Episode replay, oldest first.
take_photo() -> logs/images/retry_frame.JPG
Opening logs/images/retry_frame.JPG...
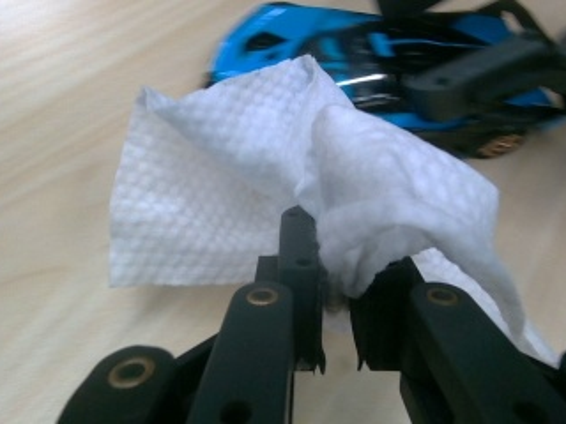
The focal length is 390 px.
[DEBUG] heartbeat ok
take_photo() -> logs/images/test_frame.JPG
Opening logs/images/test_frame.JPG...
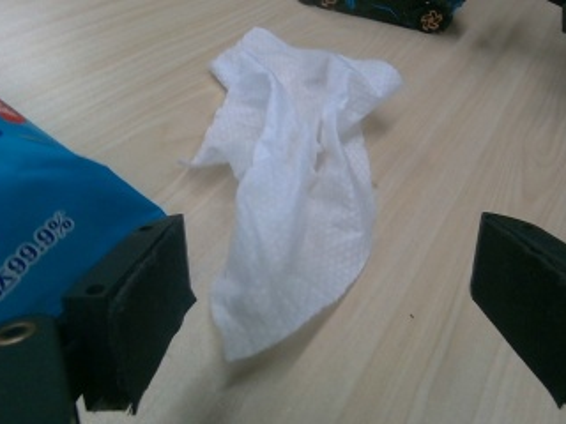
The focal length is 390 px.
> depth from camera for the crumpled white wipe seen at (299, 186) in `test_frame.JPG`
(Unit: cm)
18.2
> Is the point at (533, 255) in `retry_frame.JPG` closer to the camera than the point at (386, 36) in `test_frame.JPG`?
yes
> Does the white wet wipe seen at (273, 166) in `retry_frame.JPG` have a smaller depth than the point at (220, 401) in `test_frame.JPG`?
yes
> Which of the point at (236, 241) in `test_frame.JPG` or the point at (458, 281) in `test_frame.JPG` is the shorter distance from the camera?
point at (236, 241) in `test_frame.JPG`
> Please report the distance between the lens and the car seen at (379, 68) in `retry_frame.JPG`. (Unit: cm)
14.0
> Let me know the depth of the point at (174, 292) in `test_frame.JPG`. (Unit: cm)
9.0
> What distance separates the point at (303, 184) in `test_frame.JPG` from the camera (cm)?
18.5
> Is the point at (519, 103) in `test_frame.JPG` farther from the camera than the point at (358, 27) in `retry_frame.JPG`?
yes
